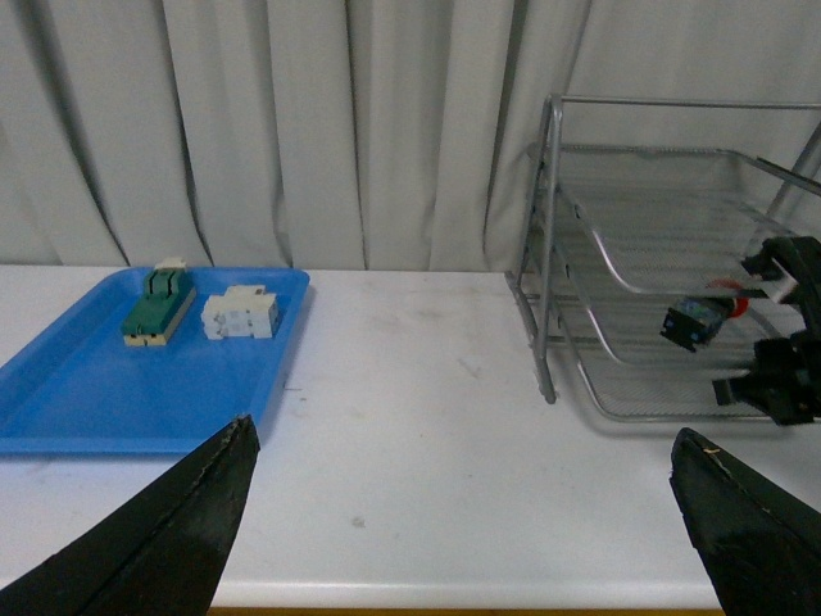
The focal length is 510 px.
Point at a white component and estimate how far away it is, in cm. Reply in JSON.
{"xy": [240, 313], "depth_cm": 56.7}
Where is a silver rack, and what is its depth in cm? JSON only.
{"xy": [615, 257], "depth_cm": 37.6}
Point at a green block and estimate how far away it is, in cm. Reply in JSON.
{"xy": [159, 308], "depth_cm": 58.6}
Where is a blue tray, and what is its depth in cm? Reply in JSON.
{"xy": [77, 385], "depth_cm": 52.5}
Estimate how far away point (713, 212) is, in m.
0.657
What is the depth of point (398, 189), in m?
0.664
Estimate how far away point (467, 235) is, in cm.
69.8
